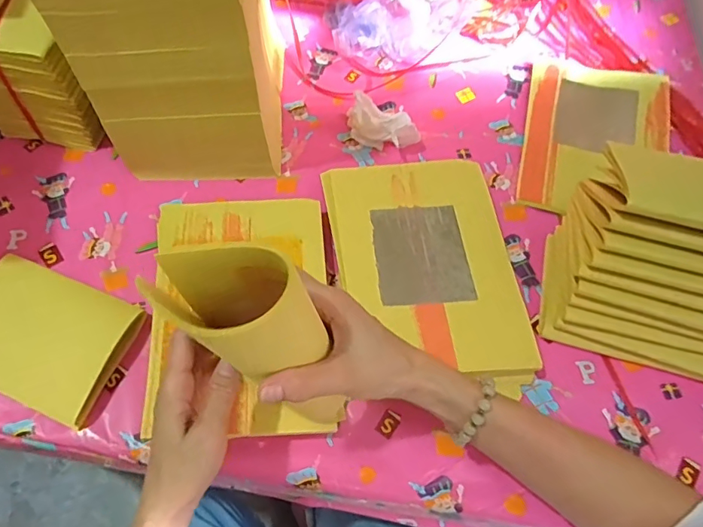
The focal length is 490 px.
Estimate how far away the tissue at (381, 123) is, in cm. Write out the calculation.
Endpoints: (347, 112), (420, 141)
Real size ≈ 9.0 cm
Size in the image = √((420 - 347)² + (141 - 112)²) = 79 px
Depth = focal length × real size / size in the image = 490 × 9.0 / 79 = 55.8 cm
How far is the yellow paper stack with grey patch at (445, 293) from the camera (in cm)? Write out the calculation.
Endpoints: (437, 161), (513, 399)
Real size ≈ 24.7 cm
Size in the image = √((513 - 437)² + (399 - 161)²) = 250 px
Depth = focal length × real size / size in the image = 490 × 24.7 / 250 = 48.4 cm
